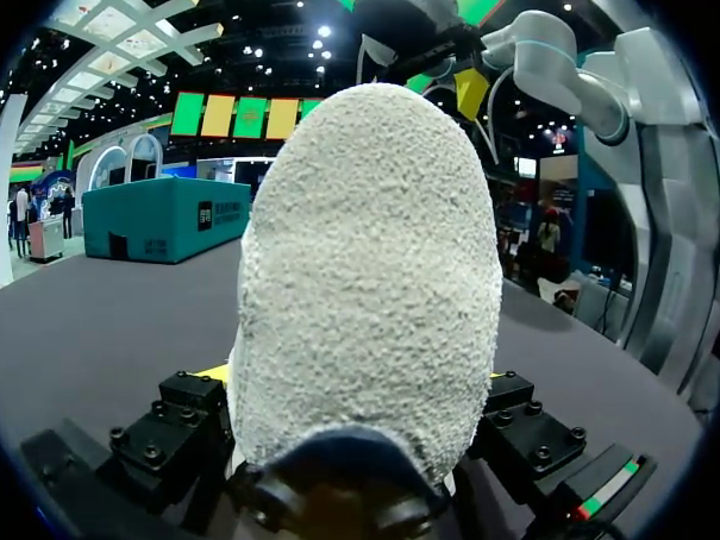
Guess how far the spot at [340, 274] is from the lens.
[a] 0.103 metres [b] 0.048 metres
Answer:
[b] 0.048 metres
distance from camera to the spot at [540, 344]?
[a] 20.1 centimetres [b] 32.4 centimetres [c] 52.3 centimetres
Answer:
[a] 20.1 centimetres
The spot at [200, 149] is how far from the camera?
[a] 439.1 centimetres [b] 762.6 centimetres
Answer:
[a] 439.1 centimetres
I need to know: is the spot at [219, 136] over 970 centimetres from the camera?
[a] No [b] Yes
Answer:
[a] No
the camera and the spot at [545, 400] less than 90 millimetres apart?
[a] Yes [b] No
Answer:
[b] No
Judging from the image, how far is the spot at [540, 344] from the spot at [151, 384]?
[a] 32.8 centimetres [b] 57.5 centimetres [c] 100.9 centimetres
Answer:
[a] 32.8 centimetres
